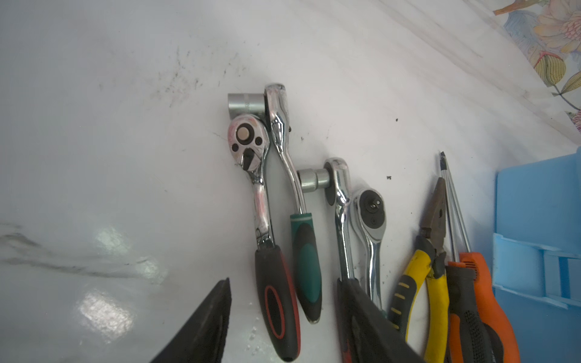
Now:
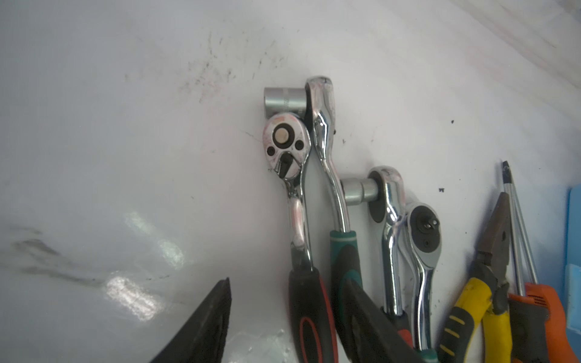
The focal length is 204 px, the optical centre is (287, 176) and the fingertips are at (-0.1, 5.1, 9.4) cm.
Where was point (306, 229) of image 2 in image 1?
[268, 212]
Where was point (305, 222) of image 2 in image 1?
[267, 207]
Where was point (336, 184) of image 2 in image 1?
[293, 173]
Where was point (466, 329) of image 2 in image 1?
[410, 291]
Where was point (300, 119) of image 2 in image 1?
[259, 119]
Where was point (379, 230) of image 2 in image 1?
[332, 210]
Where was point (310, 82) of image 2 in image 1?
[267, 88]
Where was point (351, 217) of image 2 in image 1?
[307, 201]
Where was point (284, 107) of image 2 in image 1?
[246, 110]
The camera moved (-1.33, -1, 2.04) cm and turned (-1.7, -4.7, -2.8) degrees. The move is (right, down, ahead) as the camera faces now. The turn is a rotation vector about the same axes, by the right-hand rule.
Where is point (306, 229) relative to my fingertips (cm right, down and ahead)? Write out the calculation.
Same point in image 1: (268, 212)
Lens distortion: small
Corrected for the turn = (268, 212) rotated by (1.7, 4.7, 2.8) degrees = (283, 205)
Disparity in y = 205 - 229 = -24 px
Pixels from centre = 205 - 176 = 29 px
Depth = (focal length * move down - pixels from centre * move ahead) / disparity = (204 * (-1) - 29 * 2.04) / (-24) = (-204 - 59.16) / (-24) = -263.16 / (-24) = 11.0 cm
Right of the camera ~ 1.0 cm
Down from the camera ~ 2.7 cm
From the fingertips = (right, down, depth) - fingertips = (1.0, 2.7, 11.0) - (-0.1, 5.1, 9.4) = (1.1, -2.4, 1.6) cm
If I closed now, would that point be between the fingertips? no
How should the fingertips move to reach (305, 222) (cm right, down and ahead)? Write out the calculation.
Same point in image 1: (267, 207)
Lens distortion: small
Corrected for the turn = (267, 207) rotated by (1.7, 4.7, 2.8) degrees = (283, 200)
Disparity in x = 283 - 305 = -22 px
Pixels from centre = 283 - 287 = -4 px
Depth = (focal length * move right - pixels from centre * move ahead) / disparity = (204 * (-1.33) - (-4) * 2.04) / (-22) = (-271.32 - (-8.16)) / (-22) = -263.16 / (-22) = 12.0 cm
Right of the camera ~ 1.0 cm
Down from the camera ~ 2.5 cm
From the fingertips = (right, down, depth) - fingertips = (1.0, 2.5, 12.0) - (-0.1, 5.1, 9.4) = (1.1, -2.6, 2.6) cm
If I closed now, would that point be between the fingertips? no
